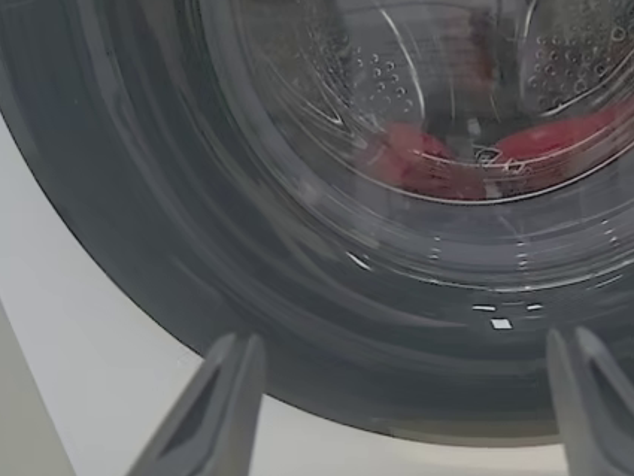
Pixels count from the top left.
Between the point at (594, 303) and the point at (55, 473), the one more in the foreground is the point at (594, 303).
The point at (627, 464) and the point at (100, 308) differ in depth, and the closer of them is the point at (627, 464).
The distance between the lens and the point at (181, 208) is 35 centimeters.
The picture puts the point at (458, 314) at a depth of 38 centimeters.
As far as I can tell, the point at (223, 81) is 36 centimeters from the camera.
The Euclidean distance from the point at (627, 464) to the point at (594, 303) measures 32 centimeters.
